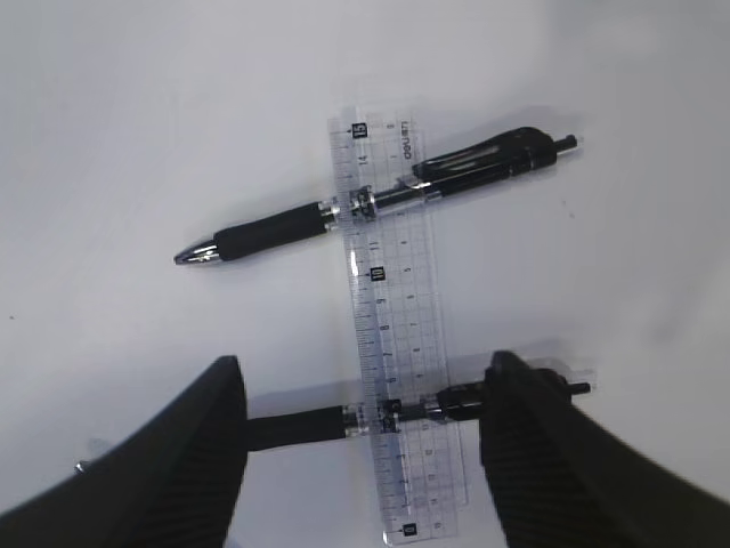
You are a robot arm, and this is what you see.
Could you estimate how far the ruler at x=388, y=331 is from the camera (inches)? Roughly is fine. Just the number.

8

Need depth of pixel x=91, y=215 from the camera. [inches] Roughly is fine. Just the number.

8

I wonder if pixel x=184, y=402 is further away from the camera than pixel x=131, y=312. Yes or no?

No.

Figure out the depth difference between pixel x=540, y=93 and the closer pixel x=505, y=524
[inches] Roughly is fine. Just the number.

4

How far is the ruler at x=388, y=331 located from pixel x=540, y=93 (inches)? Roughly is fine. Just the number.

4

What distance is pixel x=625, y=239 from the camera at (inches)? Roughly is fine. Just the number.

8

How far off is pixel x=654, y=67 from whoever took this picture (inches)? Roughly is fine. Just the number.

8

